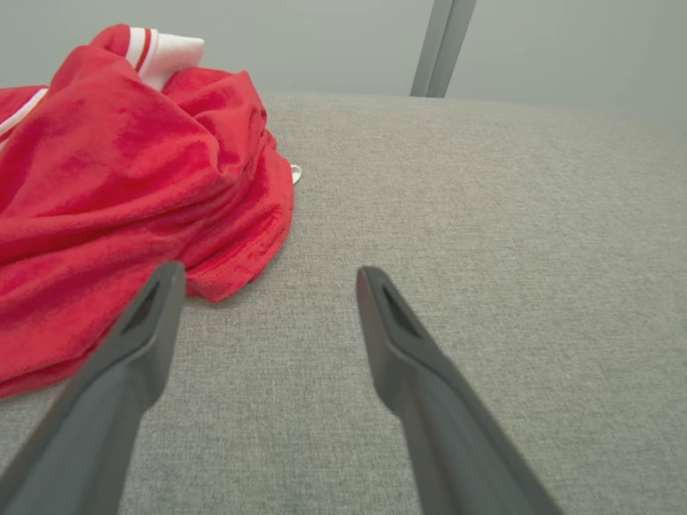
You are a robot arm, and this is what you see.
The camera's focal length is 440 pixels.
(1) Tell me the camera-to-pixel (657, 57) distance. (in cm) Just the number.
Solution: 85.1
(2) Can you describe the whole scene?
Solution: Two dark grey gripper fingers reach in from the bottom of the view over a grey, fabric-like surface. A crumpled red cloth item with white trim lies on the left, and the rest of the surface is mostly bare. Behind it is a pale grey background with a darker grey strip near the top.
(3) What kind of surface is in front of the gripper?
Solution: A flat grey fabric-like surface
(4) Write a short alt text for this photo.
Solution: A crumpled red cloth item with white trim lies at the left, beyond two dark gripper fingers.
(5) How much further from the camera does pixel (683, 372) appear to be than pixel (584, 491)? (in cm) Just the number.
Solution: 4.8
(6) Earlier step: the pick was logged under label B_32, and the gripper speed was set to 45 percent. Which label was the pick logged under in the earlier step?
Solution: The pick was logged under label B_32.
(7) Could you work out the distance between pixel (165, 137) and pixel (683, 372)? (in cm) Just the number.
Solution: 26.5
